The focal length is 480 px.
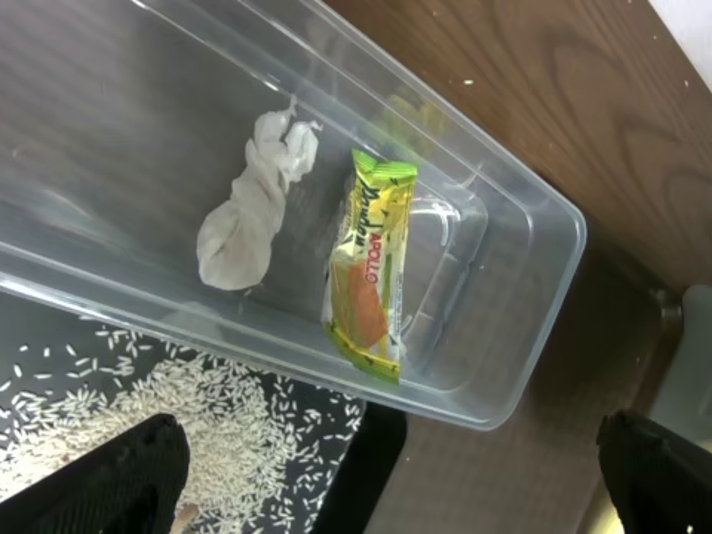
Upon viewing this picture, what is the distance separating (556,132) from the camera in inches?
14.87

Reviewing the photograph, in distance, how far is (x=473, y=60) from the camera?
0.33 metres

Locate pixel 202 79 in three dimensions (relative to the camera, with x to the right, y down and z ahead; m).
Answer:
(-0.080, -0.099, 0.258)

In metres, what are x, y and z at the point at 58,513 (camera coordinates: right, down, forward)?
(-0.039, 0.032, 0.065)

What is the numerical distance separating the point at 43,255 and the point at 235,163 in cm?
10.2

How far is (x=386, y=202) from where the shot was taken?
277 mm

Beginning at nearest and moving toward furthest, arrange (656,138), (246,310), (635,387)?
(246,310), (656,138), (635,387)

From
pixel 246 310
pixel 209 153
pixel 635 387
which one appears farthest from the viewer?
pixel 635 387

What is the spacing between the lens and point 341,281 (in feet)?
0.80

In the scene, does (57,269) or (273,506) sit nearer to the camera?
(57,269)

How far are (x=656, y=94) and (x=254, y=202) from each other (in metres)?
0.39

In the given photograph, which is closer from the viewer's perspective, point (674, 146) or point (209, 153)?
point (209, 153)

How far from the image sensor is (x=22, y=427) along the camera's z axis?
0.25 meters

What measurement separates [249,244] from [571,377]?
13.11 inches

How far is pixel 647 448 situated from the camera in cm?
7.4

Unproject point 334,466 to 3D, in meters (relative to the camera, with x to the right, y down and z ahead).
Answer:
(-0.014, 0.138, 0.335)

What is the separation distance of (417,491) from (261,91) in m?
0.31

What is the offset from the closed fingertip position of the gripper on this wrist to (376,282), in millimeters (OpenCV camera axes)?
(5, -26, 163)

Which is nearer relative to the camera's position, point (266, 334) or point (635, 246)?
point (266, 334)

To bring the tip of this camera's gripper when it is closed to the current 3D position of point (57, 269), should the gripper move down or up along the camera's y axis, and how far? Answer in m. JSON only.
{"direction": "up", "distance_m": 0.033}

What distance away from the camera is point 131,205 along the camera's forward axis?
10.00 inches

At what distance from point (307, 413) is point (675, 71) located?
45.1 centimetres

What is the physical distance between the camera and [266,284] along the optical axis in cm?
29.2

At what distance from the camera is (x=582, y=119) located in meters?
0.39

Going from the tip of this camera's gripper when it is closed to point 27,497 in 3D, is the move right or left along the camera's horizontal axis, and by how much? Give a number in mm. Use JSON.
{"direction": "left", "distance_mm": 48}

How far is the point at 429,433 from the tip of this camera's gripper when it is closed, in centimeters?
29.3

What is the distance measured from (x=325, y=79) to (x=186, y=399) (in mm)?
199
